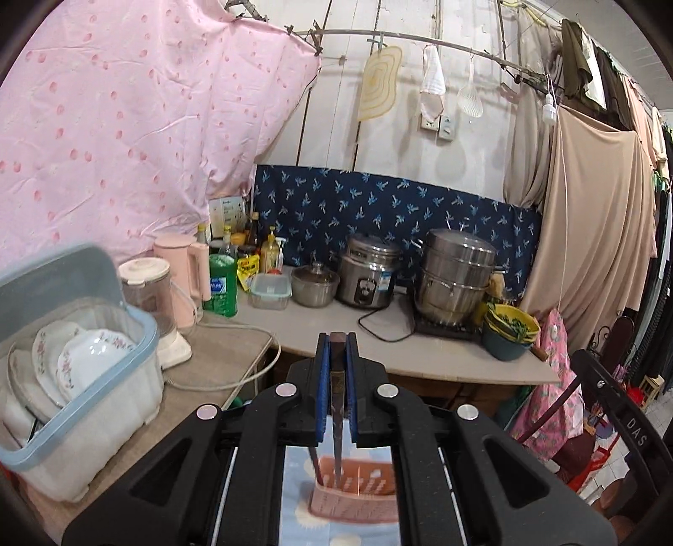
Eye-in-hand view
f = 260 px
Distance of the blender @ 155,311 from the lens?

47.5 cm

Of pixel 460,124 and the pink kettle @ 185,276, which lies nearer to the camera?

The pink kettle @ 185,276

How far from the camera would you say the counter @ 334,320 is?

89.8 cm

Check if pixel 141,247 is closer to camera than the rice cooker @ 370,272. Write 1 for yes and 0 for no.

1

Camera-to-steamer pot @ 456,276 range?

81.0 cm

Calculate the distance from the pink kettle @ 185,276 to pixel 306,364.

63.1 cm

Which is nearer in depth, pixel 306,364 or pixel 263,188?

Pixel 306,364

